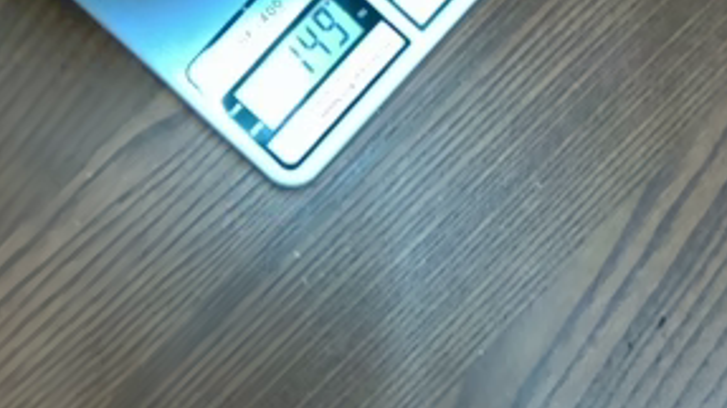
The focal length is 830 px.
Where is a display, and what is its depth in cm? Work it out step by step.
Pixel: (330, 31)
Edge pixels: (252, 113), (346, 10)
Span in the image = √((346 − 252)² + (113 − 10)²) = 139 px
True span ≈ 5.3 cm
Distance from the camera = focal length × true span / span in the image = 830 × 5.3 / 139 = 31.6 cm
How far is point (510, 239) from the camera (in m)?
0.322
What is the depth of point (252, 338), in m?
0.320
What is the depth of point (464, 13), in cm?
32.9
